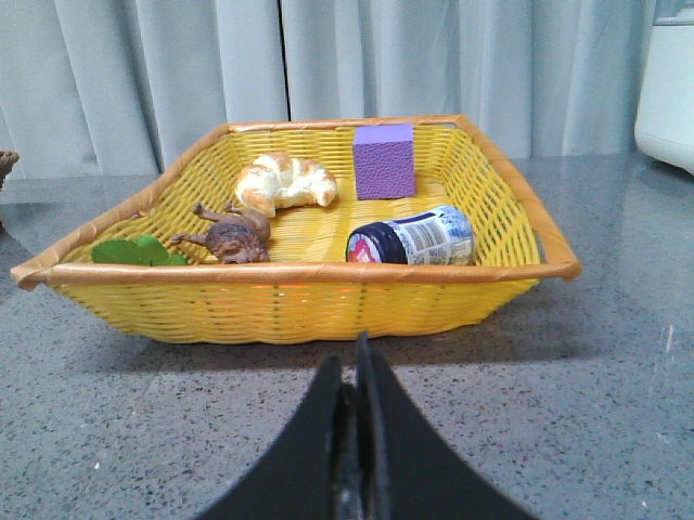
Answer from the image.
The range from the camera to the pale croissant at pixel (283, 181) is 52 centimetres.
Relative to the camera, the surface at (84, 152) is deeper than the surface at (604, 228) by 30 centimetres.
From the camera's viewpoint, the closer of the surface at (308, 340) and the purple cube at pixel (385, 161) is the surface at (308, 340).
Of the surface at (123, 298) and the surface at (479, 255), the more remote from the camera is the surface at (479, 255).
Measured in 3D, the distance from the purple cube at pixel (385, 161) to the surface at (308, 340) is 27 centimetres.
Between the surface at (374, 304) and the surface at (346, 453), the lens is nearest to the surface at (346, 453).
